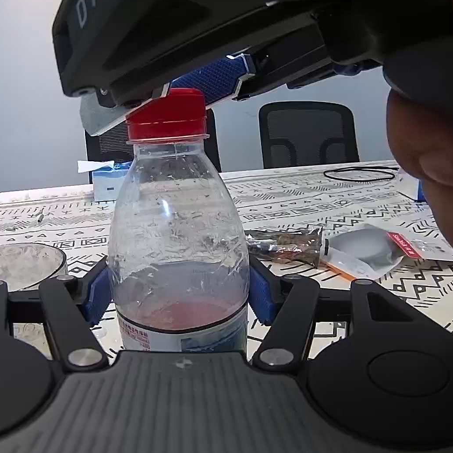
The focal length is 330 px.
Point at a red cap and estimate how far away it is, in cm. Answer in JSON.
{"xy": [175, 116], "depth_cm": 11.0}
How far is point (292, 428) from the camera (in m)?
0.040
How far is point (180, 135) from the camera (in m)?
0.112
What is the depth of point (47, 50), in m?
1.736
